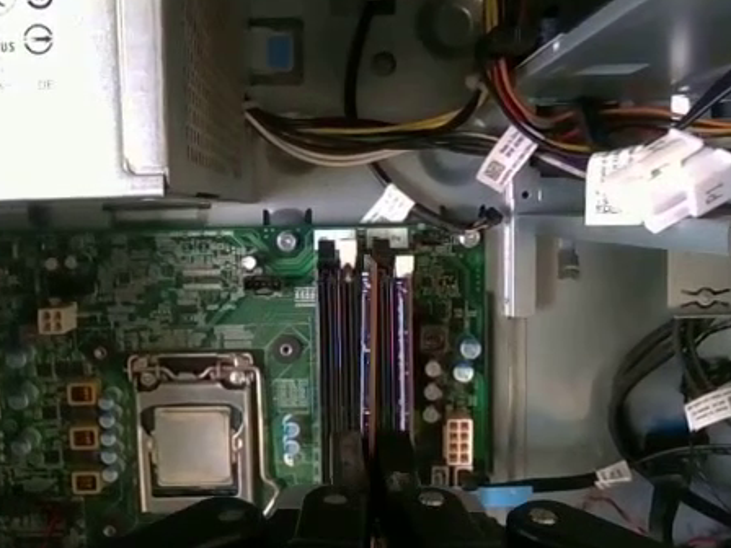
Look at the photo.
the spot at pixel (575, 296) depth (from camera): 284 millimetres
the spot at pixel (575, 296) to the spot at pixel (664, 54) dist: 125 millimetres
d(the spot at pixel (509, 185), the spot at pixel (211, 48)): 144 millimetres
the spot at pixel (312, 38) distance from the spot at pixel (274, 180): 60 millimetres
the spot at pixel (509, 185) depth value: 266 millimetres
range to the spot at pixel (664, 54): 181 millimetres
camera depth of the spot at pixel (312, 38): 258 millimetres
